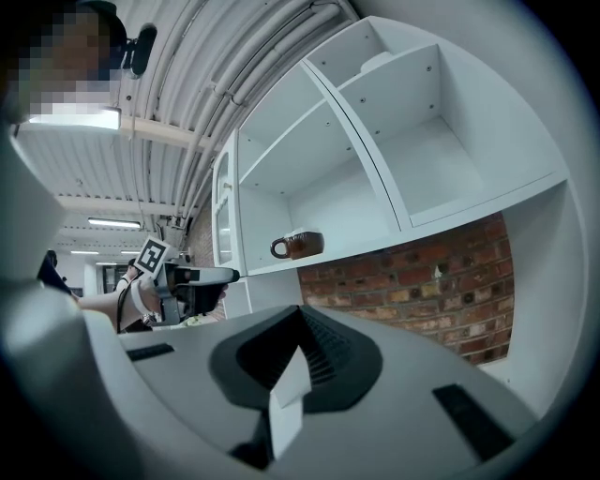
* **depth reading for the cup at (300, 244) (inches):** 12
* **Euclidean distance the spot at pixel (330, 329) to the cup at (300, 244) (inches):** 10
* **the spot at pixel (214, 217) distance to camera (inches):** 25
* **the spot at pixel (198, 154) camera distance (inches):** 62
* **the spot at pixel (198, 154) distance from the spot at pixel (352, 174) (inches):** 86
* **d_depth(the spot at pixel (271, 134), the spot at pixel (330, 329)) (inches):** 21
